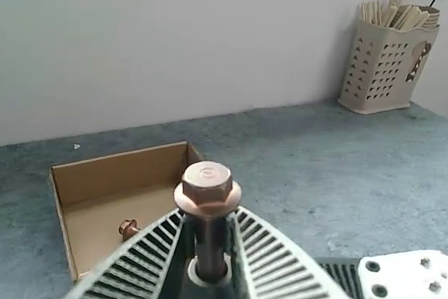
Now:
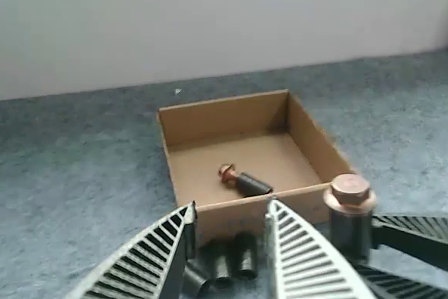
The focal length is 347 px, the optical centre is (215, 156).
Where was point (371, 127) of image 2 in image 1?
[264, 172]
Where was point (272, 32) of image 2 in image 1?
[170, 87]
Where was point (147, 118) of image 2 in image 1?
[40, 177]
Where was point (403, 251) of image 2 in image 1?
hidden
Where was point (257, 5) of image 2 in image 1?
[154, 63]
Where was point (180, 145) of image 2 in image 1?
[78, 204]
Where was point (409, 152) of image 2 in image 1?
[298, 194]
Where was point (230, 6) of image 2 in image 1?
[127, 64]
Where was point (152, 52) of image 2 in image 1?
[45, 107]
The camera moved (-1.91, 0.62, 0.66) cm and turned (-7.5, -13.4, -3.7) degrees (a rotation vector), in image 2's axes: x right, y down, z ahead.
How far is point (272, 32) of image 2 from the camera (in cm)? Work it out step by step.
Match in image 1: (170, 87)
Lens distortion: small
With the camera's turn undone = (170, 87) rotated by (7.5, 13.4, 3.7) degrees = (258, 38)
Disparity in x = 258 - 272 = -14 px
Pixels from centre = 258 - 215 = 43 px
Depth = (focal length * move right - pixels from centre * move ahead) / disparity = (347 * (-1.91) - 43 * 0.66) / (-14) = (-662.77 - 28.38) / (-14) = -691.15 / (-14) = 49.4 cm
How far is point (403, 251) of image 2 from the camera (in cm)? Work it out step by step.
Match in image 1: hidden, so can't triangulate
Depth ~ 16.3 cm
